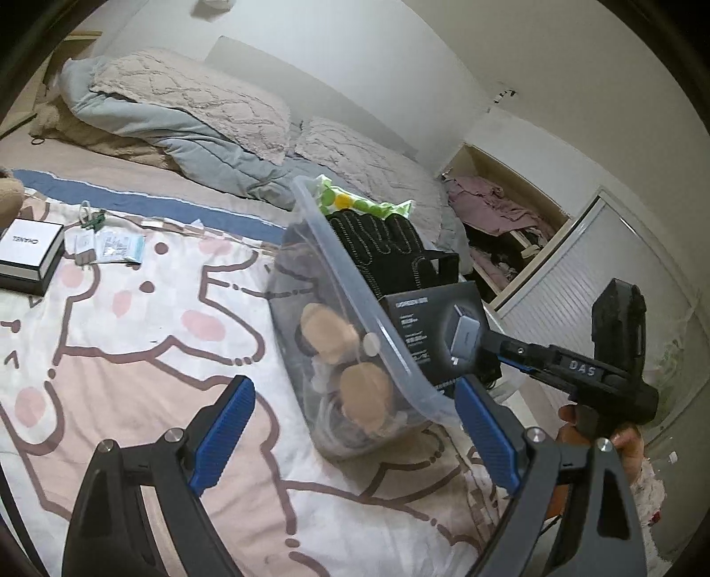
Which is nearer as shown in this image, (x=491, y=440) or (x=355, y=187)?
(x=491, y=440)

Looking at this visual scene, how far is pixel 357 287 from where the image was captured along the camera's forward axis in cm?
22.6

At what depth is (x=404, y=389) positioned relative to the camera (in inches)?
6.99

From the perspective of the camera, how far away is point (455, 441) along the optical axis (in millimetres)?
411

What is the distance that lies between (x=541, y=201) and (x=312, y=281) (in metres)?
1.333

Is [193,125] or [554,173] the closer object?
[193,125]

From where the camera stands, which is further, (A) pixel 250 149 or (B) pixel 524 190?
(B) pixel 524 190

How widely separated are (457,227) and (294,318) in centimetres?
105.0

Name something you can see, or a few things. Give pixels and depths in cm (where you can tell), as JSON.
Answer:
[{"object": "cartoon-print blanket", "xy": [133, 355], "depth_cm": 22.6}, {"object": "white-lidded flat box", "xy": [29, 253]}]

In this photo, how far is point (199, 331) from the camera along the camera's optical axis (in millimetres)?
309

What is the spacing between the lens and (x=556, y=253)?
94.0 centimetres

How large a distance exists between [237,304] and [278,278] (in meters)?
0.074

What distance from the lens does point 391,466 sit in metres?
0.330

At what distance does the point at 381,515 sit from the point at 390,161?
1.101m

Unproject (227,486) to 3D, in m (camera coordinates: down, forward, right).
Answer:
(0.174, 0.199, -0.120)

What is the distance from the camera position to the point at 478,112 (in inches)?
46.69

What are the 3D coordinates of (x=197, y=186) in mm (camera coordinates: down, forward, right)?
(-297, 560, -392)

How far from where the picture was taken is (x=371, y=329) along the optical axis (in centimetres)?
20.8
